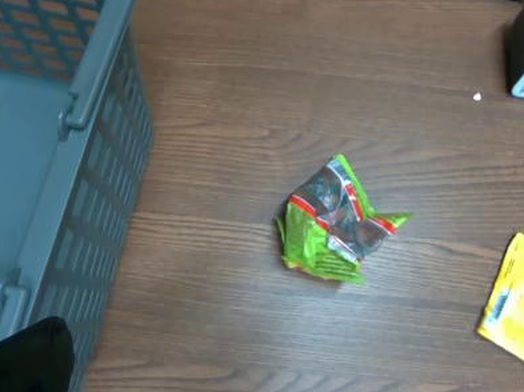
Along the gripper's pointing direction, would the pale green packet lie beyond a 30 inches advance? no
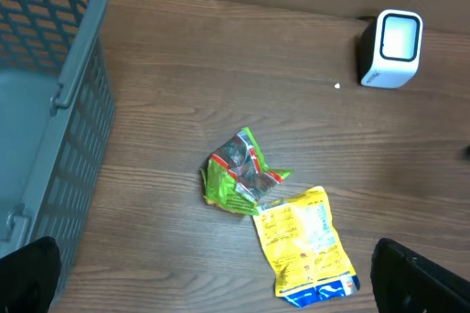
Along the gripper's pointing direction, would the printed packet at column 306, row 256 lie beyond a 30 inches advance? no
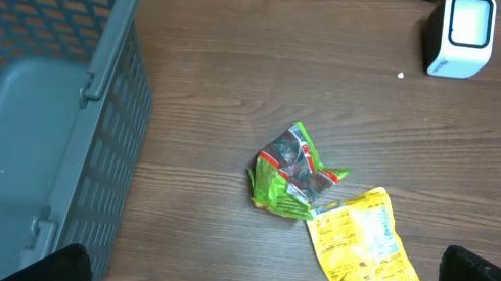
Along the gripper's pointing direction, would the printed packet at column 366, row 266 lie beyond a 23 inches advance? no
